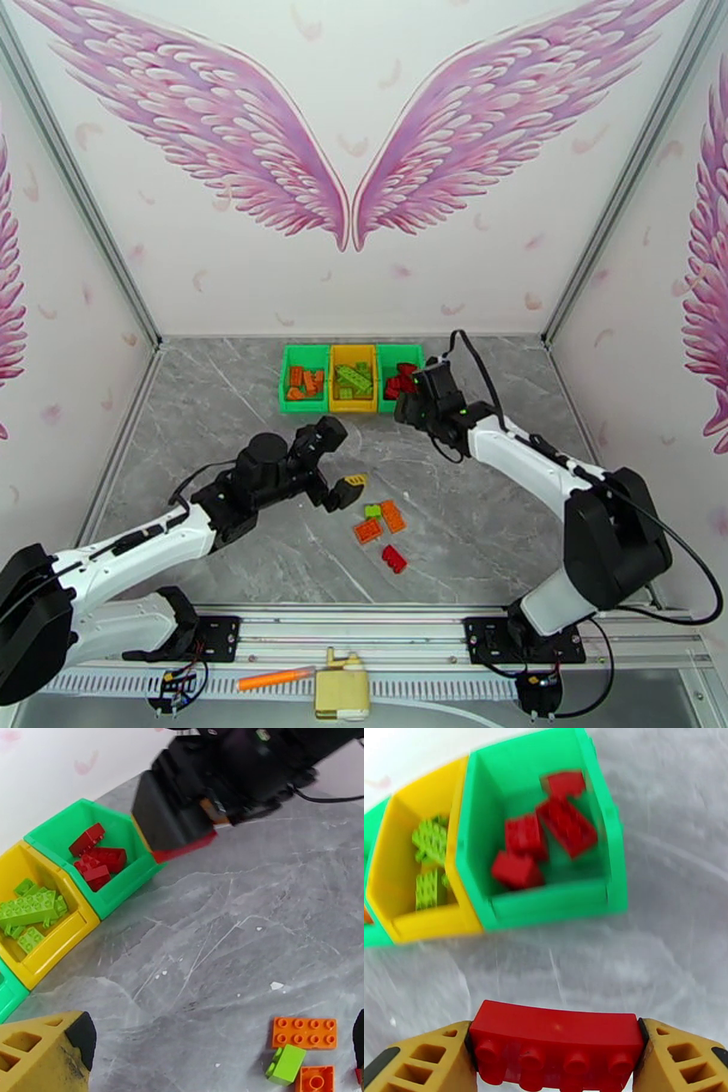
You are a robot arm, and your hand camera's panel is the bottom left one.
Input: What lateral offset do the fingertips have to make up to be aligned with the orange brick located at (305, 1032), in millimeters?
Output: 74 millimeters to the right to line up with the orange brick located at (305, 1032).
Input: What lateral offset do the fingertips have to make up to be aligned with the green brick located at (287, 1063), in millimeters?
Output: 50 millimeters to the right to line up with the green brick located at (287, 1063).
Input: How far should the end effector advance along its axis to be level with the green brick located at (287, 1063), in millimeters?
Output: 62 millimeters ahead.
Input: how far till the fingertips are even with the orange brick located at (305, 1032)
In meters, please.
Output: Approx. 0.101 meters.
